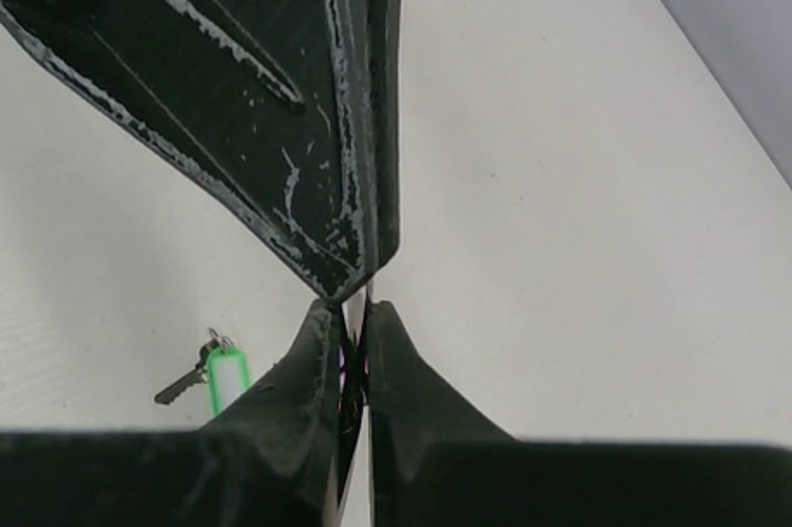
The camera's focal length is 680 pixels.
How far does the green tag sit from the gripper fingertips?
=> The gap is 24.7 cm.
